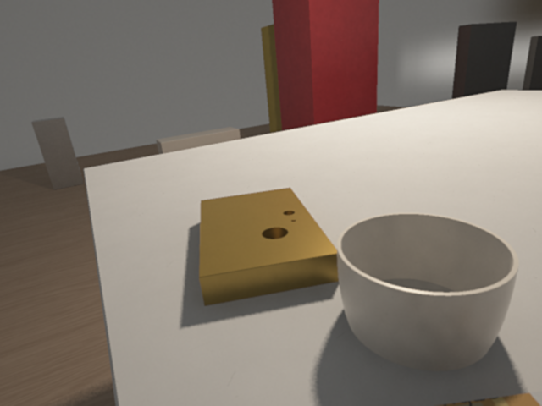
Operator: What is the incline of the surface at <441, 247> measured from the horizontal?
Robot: 86 degrees
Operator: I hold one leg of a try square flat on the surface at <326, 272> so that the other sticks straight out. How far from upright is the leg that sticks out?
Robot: 90 degrees
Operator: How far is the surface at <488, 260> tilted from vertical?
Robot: 2 degrees
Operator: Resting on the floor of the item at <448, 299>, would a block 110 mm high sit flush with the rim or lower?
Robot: no
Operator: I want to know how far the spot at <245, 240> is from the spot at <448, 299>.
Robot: 181 mm
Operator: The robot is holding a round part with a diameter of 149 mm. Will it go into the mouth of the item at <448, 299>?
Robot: no
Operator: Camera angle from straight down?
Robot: 69 degrees
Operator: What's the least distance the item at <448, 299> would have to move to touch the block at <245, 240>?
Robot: 14 mm
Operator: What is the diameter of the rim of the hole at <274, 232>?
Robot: 25 mm
